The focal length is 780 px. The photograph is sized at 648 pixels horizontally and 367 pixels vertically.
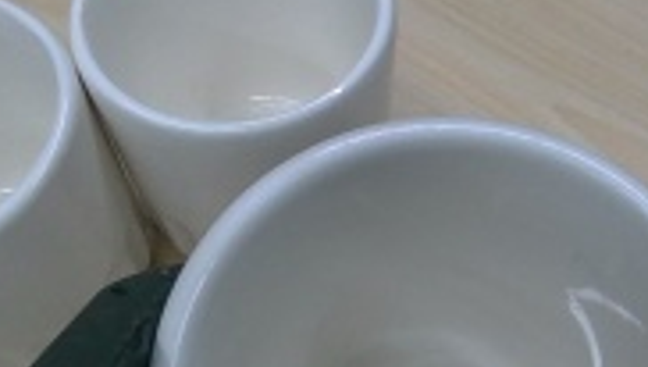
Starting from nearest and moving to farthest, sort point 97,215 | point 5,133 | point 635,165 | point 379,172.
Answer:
point 379,172, point 97,215, point 5,133, point 635,165

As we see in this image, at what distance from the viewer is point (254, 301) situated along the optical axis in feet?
0.29

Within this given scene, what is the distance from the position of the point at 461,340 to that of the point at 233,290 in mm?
35

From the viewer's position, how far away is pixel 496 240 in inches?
3.68

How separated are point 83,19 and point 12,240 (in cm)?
4.5

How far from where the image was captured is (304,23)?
183 millimetres

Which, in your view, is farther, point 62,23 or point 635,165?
point 62,23

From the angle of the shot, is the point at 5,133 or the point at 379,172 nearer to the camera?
the point at 379,172

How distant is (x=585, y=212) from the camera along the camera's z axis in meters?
0.09

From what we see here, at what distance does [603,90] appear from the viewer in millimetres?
227

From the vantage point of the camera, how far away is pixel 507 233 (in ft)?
0.30

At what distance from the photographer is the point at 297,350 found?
0.10 m

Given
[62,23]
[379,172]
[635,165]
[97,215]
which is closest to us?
[379,172]

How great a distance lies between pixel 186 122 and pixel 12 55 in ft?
0.15

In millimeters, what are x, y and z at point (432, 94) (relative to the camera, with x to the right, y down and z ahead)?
(32, -25, 227)

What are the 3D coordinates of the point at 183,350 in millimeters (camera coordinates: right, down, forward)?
(-14, 18, 80)

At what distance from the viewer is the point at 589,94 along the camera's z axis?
0.743 feet

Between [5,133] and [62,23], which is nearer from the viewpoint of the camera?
[5,133]

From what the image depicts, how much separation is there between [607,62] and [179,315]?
0.19m

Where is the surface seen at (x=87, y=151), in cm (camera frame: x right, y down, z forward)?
(-4.3, -0.5, 14.6)

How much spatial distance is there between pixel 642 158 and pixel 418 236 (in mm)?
144

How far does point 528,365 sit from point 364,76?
6.5 cm

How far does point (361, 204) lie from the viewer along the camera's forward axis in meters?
0.09
